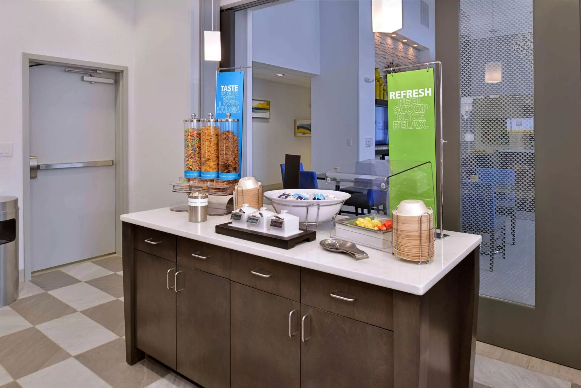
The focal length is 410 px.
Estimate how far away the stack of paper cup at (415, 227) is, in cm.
147.6
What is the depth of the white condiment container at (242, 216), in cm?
190.4
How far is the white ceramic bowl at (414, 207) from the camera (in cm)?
149.0
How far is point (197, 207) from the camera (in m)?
2.199
